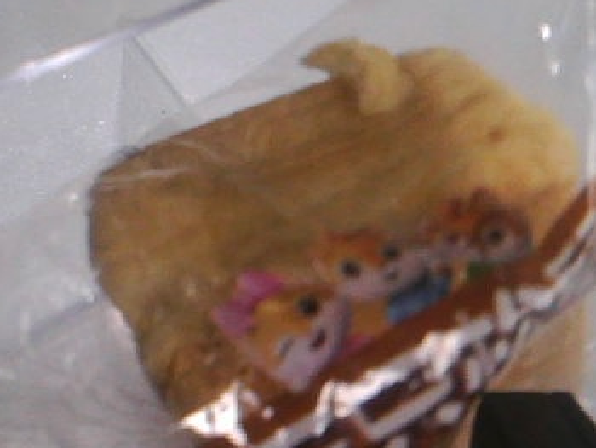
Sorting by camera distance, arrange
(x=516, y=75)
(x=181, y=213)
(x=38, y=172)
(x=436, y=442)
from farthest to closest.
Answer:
1. (x=516, y=75)
2. (x=38, y=172)
3. (x=181, y=213)
4. (x=436, y=442)

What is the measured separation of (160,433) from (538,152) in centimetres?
9.4

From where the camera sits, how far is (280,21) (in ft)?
1.23

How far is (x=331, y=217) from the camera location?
135mm

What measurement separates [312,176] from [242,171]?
0.01 m

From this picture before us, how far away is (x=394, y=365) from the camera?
11.3cm

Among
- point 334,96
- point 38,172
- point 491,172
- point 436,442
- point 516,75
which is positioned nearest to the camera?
point 436,442

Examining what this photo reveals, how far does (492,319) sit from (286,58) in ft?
0.84

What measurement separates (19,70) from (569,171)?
24.5 centimetres

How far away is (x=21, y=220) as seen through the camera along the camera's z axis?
0.30 m

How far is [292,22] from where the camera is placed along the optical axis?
37.6 cm

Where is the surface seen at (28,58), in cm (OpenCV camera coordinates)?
(-11.2, -6.9, 34.3)

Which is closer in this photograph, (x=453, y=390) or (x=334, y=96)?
(x=453, y=390)

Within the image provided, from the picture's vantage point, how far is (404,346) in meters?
0.12

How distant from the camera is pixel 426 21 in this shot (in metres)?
0.39

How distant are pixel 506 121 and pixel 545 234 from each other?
0.127 feet

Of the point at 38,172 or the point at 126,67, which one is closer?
the point at 38,172

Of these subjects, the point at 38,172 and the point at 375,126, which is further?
the point at 38,172

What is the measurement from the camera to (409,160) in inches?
6.16

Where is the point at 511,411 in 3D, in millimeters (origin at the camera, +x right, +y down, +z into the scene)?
(26, 23, 105)

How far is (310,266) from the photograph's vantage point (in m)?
0.12

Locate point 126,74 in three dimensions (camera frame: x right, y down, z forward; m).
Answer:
(-0.071, -0.062, 0.346)
